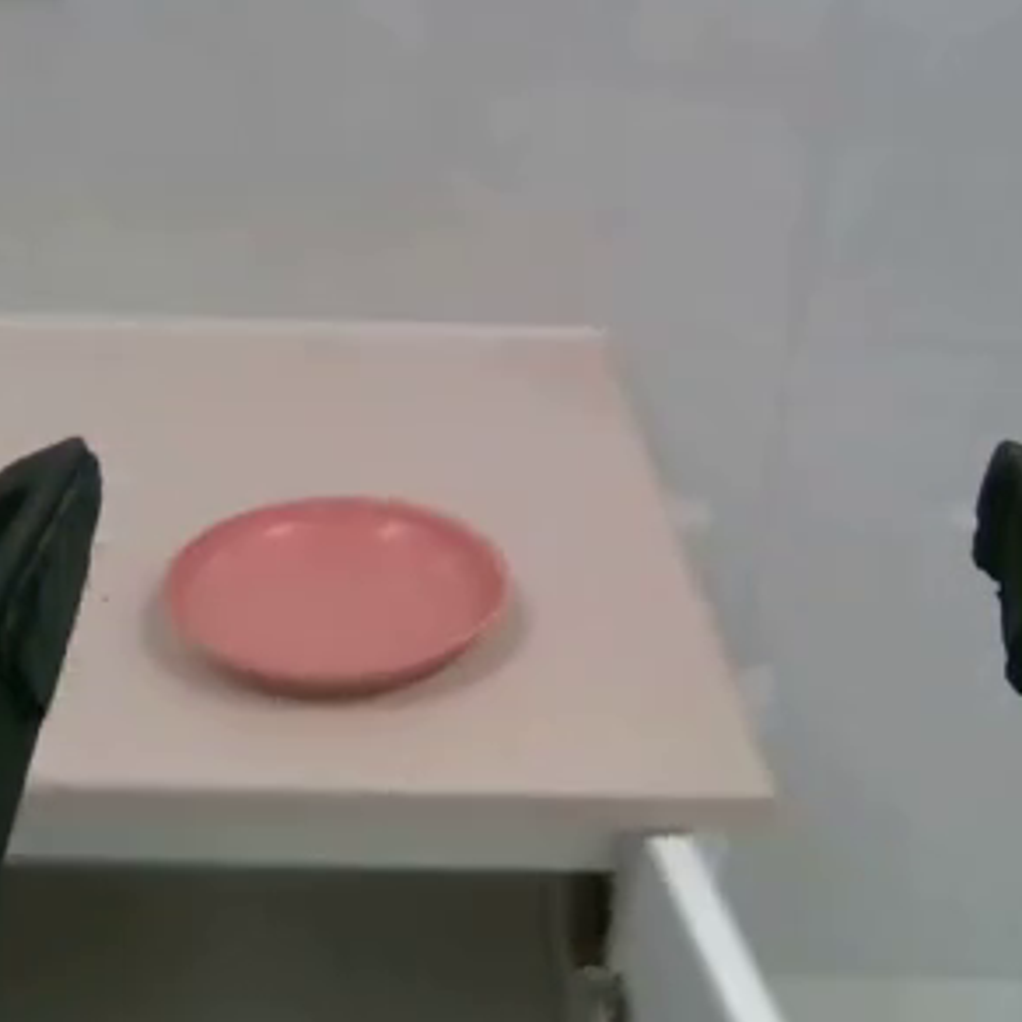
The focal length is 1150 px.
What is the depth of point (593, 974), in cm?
53.8
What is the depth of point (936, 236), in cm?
94.3
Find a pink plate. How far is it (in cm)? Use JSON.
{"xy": [337, 593], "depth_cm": 58.4}
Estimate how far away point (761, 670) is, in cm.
117.2
